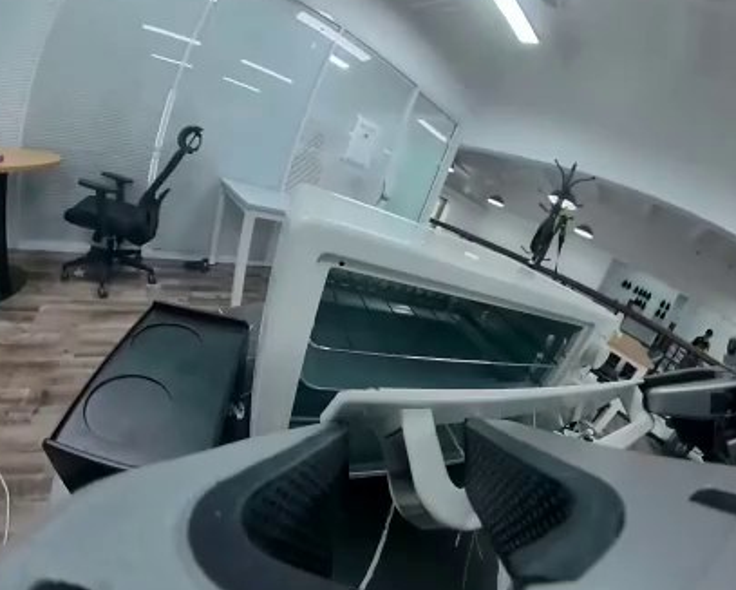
Q: What distance is pixel x=467, y=95 from the camera at, in metres? Answer in a sentence.
A: The estimated depth of pixel x=467, y=95 from the camera is 3.05 meters.
Q: How far does pixel x=358, y=142 sit from pixel x=241, y=123, in metres? Answer in a sentence.
A: The straight-line distance between pixel x=241, y=123 and pixel x=358, y=142 is 1.20 meters.
Q: Which of pixel x=366, y=42 and pixel x=413, y=93 is the camera farther from? Answer in a sentence.
A: Of pixel x=366, y=42 and pixel x=413, y=93, the camera is farther from pixel x=413, y=93.
Q: distance camera pixel x=501, y=46
I need it in metres. Answer in a sentence.
A: The estimated depth of pixel x=501, y=46 from the camera is 2.40 meters.
Q: Tell me the distance from the viewpoint to pixel x=241, y=123. I need it in metres. Answer in a sentence.
A: From the lens, pixel x=241, y=123 is about 1.95 meters away.
Q: Pixel x=418, y=123 — depth, in metres? Answer in a sentence.
A: From the look of it, pixel x=418, y=123 is 2.95 meters from the camera.
Q: depth of pixel x=358, y=142
I need it in metres. Answer in a sentence.
A: Pixel x=358, y=142 sits 2.66 meters from the camera.
